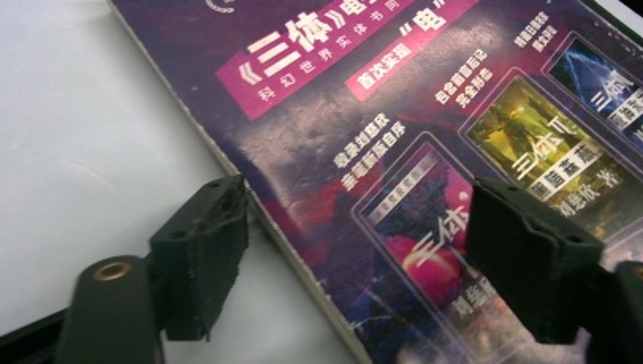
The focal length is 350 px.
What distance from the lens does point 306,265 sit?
0.094 metres

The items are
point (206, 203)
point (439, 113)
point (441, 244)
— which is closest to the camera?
point (206, 203)

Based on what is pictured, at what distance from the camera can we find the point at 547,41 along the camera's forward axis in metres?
0.137

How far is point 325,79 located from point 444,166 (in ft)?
0.167

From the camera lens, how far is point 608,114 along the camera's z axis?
125 mm

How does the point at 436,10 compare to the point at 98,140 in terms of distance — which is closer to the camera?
the point at 98,140

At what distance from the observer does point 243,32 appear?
0.417 ft

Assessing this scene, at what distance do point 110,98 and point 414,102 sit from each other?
0.105m

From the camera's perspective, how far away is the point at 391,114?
11.9 centimetres

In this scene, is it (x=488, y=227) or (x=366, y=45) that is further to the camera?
(x=366, y=45)

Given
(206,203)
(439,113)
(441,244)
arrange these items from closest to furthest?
(206,203)
(441,244)
(439,113)

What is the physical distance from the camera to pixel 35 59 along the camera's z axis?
0.117 metres

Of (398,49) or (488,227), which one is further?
(398,49)

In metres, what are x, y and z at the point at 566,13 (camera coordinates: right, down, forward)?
(0.105, -0.072, 0.144)

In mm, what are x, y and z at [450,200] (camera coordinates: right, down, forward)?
(41, 6, 108)

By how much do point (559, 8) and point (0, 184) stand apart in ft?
0.691

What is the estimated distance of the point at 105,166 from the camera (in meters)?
0.105

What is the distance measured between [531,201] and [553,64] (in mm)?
87

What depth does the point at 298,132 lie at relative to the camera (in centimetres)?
11.2

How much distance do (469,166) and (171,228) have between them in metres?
0.090

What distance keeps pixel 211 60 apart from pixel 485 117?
0.098 m

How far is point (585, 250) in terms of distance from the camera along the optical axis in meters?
0.057

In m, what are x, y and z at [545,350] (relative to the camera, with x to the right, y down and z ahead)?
(0.054, 0.040, 0.081)
